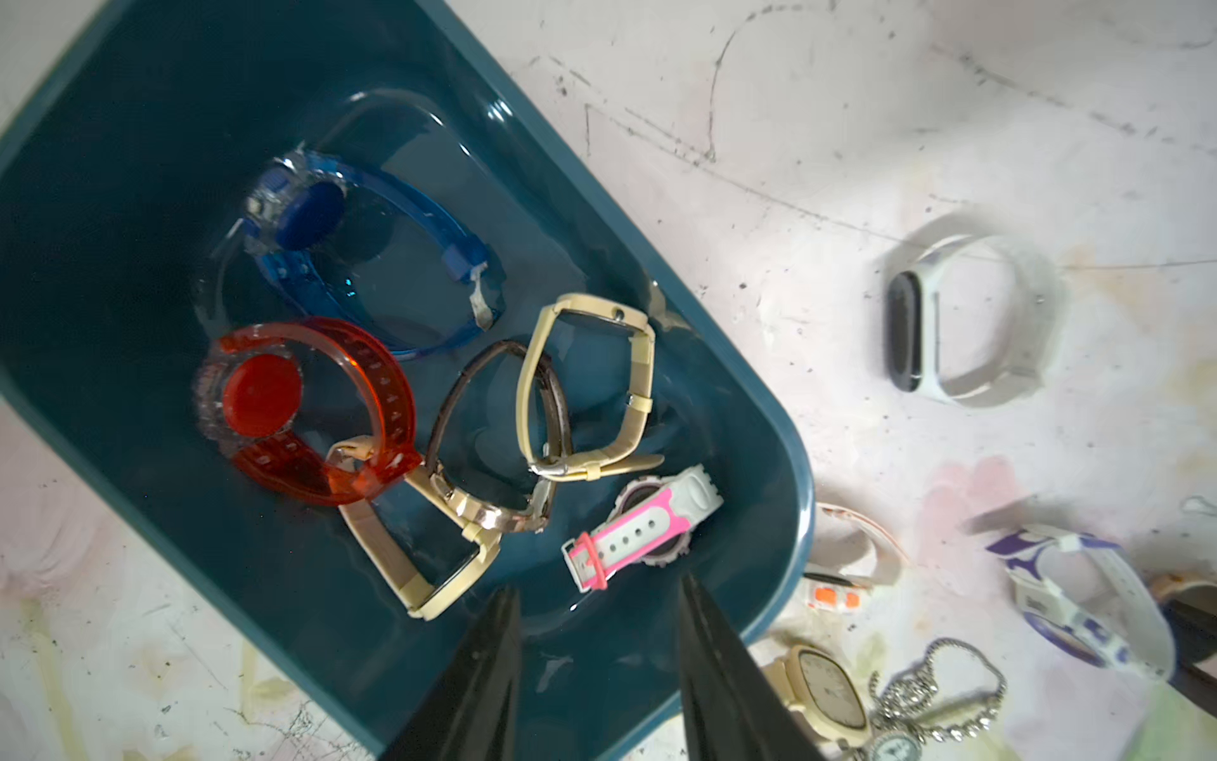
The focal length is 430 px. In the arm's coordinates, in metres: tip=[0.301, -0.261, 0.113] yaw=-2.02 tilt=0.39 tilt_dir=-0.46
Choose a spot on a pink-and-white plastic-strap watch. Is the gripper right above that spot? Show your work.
Pink-and-white plastic-strap watch: at (641, 524)
Spot straight below the gripper: (599, 473)
Error right in the image: about 0.015 m
Error up in the image: about -0.006 m
Image right, in the arm's axes = (cos(yaw), sin(yaw)) = (cos(-2.02), sin(-2.02)) = (-0.434, -0.901)
Image up, in the arm's axes = (-sin(yaw), cos(yaw)) = (0.901, -0.434)
Move = error right * image right + error up * image up = 0.015 * (-0.434, -0.901) + (-0.006) * (0.901, -0.434) = (-0.012, -0.011) m
New position = tip + move = (0.301, -0.261) + (-0.012, -0.011) = (0.289, -0.272) m
Length of the move = sqrt((-0.012)^2 + (-0.011)^2) = 0.016 m
Lined up (within 0.02 m)? 0.016 < 0.02, so yes
